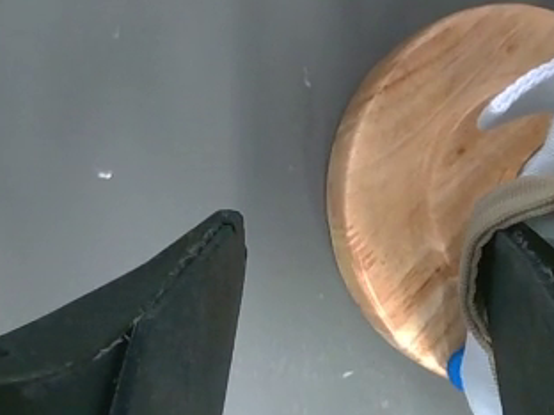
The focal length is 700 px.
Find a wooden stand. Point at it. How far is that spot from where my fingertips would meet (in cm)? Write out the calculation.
Where the fingertips would meet: pixel (359, 227), depth ~ 14.9 cm
Wooden stand: pixel (414, 164), depth ~ 25.5 cm
Ahead = object depth - fingertip depth = 25.5 - 14.9 = 10.6 cm
Right of the fingertips ~ 2.1 cm
Down from the fingertips ~ -0.9 cm
Distance = sqrt(ahead**2 + right**2 + down**2) = sqrt(10.6**2 + 2.1**2 + (-0.9)**2) = 10.8 cm
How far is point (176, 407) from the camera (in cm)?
9.9
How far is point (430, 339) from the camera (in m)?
0.262
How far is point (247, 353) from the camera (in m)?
0.255
